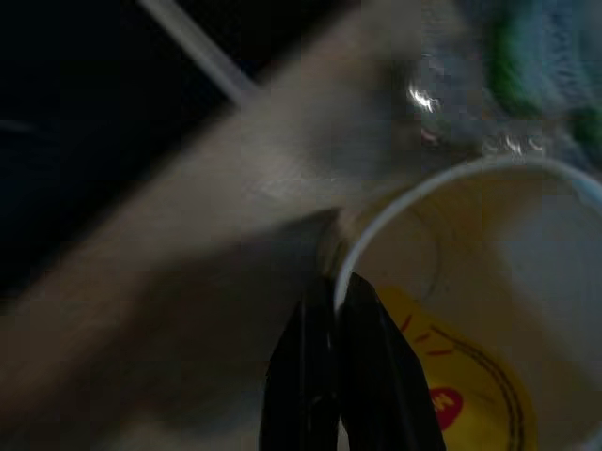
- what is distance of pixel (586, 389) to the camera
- Roughly 4.3 inches
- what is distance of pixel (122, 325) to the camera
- Roughly 6.0 inches
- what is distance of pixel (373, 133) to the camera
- Roughly 7.2 inches
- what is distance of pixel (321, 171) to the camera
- Roughly 6.9 inches
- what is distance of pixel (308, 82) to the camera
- Roughly 6.8 inches
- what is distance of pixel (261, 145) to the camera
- Roughly 6.6 inches
